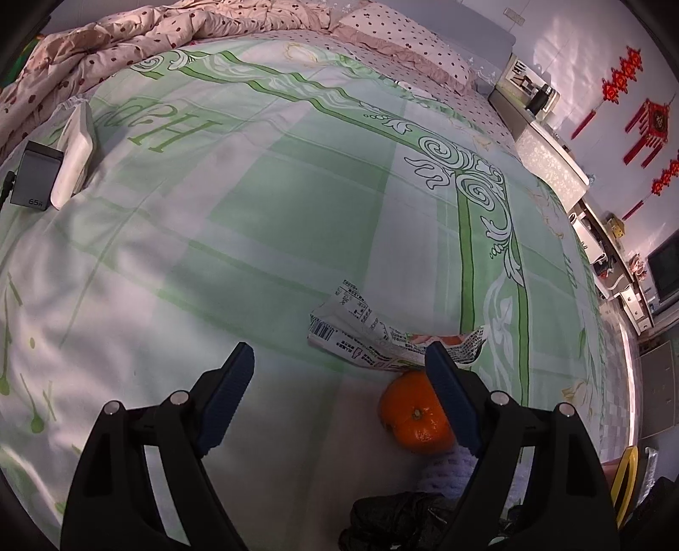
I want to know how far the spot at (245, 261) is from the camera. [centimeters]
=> 16
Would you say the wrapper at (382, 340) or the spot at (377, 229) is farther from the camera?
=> spot at (377, 229)
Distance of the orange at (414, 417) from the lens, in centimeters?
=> 12
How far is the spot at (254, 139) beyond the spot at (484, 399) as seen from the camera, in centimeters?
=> 15
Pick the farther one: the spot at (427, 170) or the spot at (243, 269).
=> spot at (427, 170)
